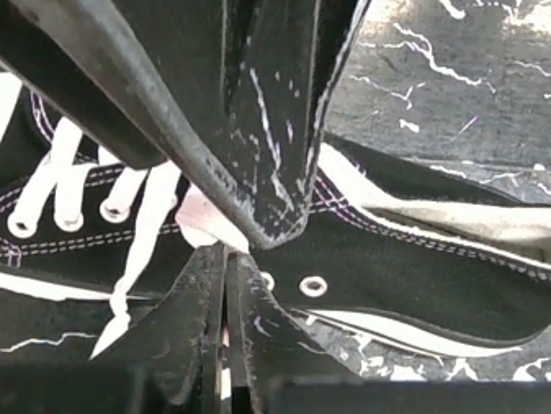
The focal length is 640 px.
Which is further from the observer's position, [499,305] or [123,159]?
[499,305]

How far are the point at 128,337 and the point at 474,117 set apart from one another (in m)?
0.210

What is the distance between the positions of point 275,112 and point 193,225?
0.090 m

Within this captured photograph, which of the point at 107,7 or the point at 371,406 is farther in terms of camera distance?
the point at 107,7

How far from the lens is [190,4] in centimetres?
8.7

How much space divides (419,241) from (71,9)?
15.3 centimetres

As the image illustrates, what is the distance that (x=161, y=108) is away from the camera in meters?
0.088

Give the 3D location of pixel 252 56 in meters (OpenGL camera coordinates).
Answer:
(-0.004, 0.023, -0.098)

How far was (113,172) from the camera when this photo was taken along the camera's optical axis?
0.200 metres

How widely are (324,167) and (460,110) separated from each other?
3.96 inches

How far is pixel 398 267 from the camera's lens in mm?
206

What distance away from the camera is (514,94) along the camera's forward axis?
268 mm

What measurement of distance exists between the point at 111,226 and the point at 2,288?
71 mm

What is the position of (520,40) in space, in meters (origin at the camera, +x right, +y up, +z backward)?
(0.103, 0.071, -0.272)

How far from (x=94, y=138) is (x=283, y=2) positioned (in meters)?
0.063

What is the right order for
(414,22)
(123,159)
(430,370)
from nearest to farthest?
(123,159), (430,370), (414,22)

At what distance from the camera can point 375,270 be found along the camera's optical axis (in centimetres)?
20.8

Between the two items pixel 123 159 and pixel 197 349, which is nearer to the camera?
pixel 197 349

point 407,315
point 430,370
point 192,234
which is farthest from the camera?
point 430,370

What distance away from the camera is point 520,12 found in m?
0.274

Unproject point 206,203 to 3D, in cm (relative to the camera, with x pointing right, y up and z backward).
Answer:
(-2.0, 0.1, -18.7)

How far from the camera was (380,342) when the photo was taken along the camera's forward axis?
25.1 cm

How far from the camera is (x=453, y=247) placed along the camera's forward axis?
19.9 centimetres
